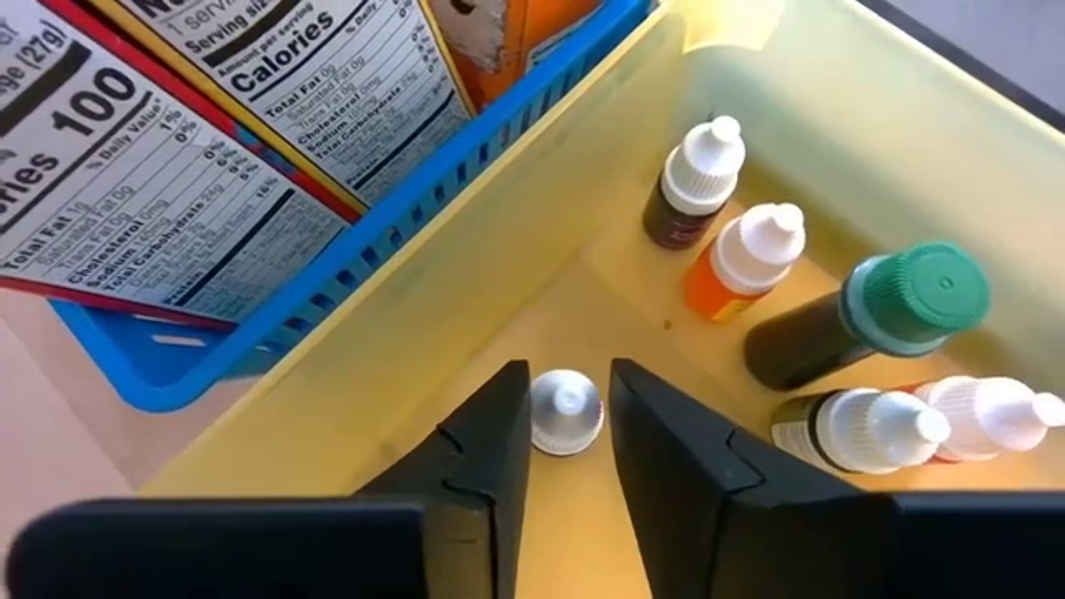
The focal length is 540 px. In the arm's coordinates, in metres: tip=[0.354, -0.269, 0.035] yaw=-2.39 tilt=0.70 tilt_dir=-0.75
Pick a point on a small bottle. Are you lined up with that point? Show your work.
Small bottle: pixel (564, 411)
Spot straight below the gripper: (580, 389)
Offset right in the picture ≈ -0.003 m
Offset up in the picture ≈ -0.004 m
Picture right, in the arm's axes = (cos(yaw), sin(yaw)) = (cos(-2.39), sin(-2.39)) = (-0.731, -0.683)
Picture up, in the arm's axes = (-sin(yaw), cos(yaw)) = (0.683, -0.731)
Move = offset right × picture right + offset up × picture up = -0.003 × (-0.731, -0.683) + (-0.004) × (0.683, -0.731) = (-0.001, 0.005) m
Goal = tip + move = (0.354, -0.269) + (-0.001, 0.005) = (0.353, -0.264) m
Length of the move = √((-0.001)² + 0.005²) = 0.005 m
Lined up (within 0.02 m)? 0.005 < 0.02, so yes
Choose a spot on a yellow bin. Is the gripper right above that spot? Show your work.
Yellow bin: pixel (500, 315)
Spot straight below the gripper: (580, 389)
Offset right in the picture ≈ -0.020 m
Offset up in the picture ≈ 0.026 m
Picture right, in the arm's axes = (cos(yaw), sin(yaw)) = (cos(-2.39), sin(-2.39)) = (-0.731, -0.683)
Picture up, in the arm's axes = (-sin(yaw), cos(yaw)) = (0.683, -0.731)
Move = offset right × picture right + offset up × picture up = -0.020 × (-0.731, -0.683) + 0.026 × (0.683, -0.731) = (0.032, -0.005) m
Goal = tip + move = (0.354, -0.269) + (0.032, -0.005) = (0.386, -0.274) m
Length of the move = √(0.032² + (-0.005)²) = 0.032 m
Lined up (within 0.02 m)? 0.032 ≥ 0.02, so no
